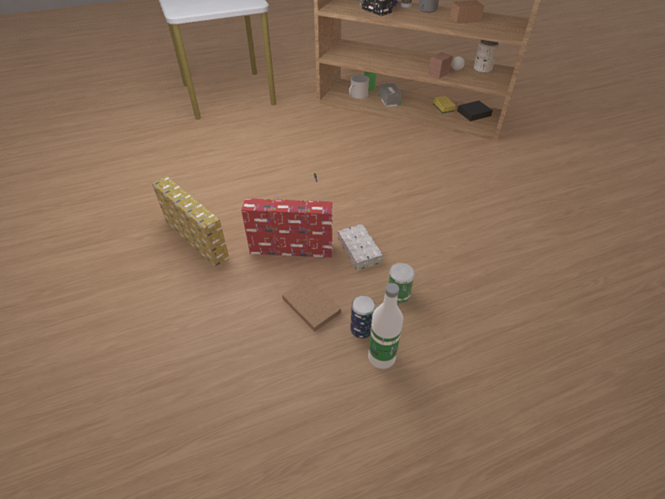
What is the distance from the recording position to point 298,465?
101.4 cm

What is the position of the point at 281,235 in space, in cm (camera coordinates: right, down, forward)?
(-16.6, -4.4, 141.2)

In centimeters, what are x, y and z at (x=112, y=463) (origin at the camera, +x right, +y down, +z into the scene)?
(-51.4, 50.0, 101.7)

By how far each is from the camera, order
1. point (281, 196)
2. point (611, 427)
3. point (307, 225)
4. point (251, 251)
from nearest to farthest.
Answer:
point (611, 427) < point (307, 225) < point (251, 251) < point (281, 196)

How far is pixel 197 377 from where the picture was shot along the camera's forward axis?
1.169 metres

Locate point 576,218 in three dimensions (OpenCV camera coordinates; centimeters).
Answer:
(90.1, -11.5, 160.8)

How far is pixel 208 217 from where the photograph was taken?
1348 millimetres

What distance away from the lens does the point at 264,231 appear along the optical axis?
1403 mm

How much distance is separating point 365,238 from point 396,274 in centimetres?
24.9

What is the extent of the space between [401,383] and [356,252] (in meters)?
0.459

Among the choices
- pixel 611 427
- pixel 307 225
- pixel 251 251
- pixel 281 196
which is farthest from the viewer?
pixel 281 196

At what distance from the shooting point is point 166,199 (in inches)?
56.78

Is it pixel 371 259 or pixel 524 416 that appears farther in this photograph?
pixel 371 259

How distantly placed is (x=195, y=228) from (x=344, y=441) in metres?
0.774

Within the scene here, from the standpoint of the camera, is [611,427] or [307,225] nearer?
[611,427]

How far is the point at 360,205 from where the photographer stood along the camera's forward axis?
166.3 cm

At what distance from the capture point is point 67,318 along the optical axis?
1.303 meters

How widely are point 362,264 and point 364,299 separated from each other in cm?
24.3

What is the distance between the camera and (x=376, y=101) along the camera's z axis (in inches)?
86.58

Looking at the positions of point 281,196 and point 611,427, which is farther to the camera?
point 281,196

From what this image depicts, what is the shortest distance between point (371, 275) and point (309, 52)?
5.942ft

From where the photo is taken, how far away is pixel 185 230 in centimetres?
147.3

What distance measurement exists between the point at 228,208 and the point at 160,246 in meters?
0.285
